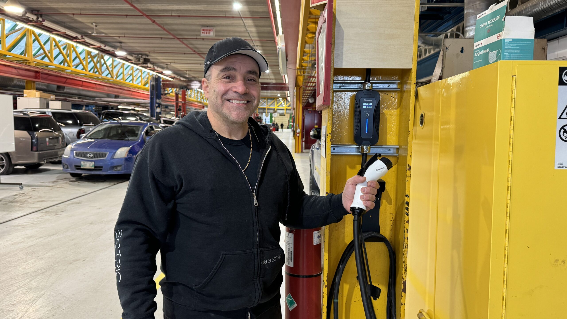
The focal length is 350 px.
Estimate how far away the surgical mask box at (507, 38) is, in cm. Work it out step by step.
Edges: (504, 0), (504, 60)
True span: about 22.8 cm
Span in pixels = 60 - 0 = 60 px
Distance from the camera = focal length * true span / span in pixels = 350 * 22.8 / 60 = 133.0 cm
